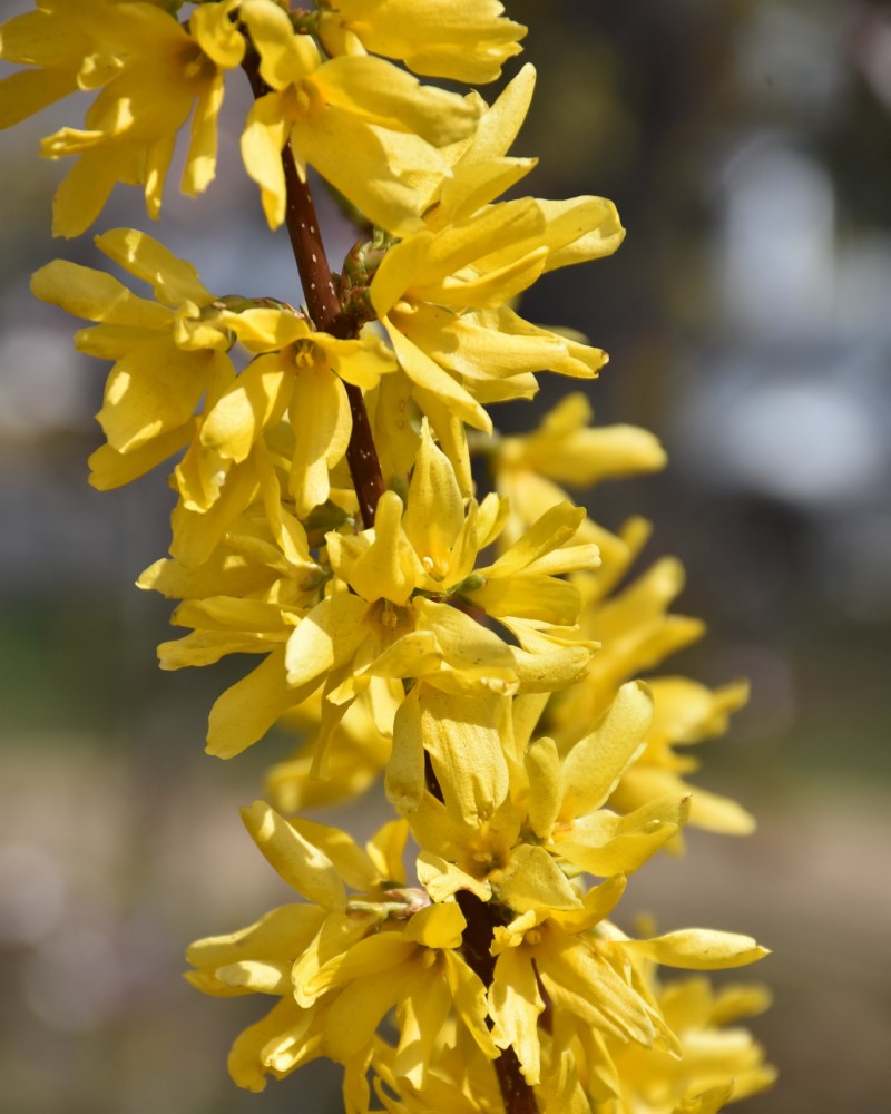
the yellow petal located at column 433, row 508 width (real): 0.006 m
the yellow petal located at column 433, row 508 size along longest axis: 0.018 m
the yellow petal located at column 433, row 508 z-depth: 0.205 m
